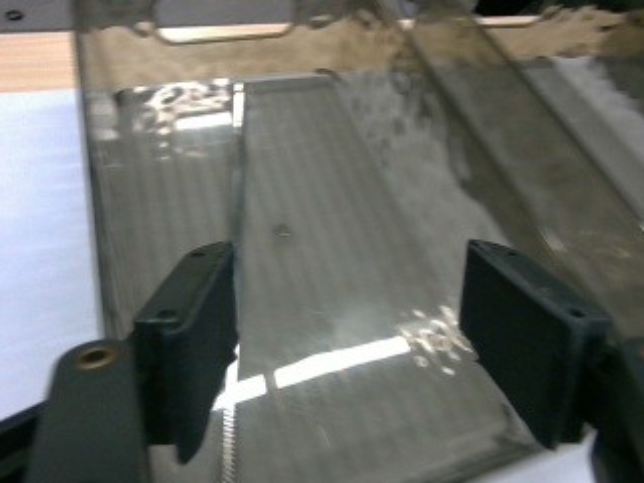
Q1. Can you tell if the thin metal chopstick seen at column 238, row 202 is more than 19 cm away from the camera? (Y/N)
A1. Y.

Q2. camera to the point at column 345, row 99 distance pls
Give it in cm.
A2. Around 29.6 cm.

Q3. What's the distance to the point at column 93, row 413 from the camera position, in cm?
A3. Around 5.1 cm.

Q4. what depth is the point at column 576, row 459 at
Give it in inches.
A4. Around 7.6 in.

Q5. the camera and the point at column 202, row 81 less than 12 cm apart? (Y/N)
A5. N.

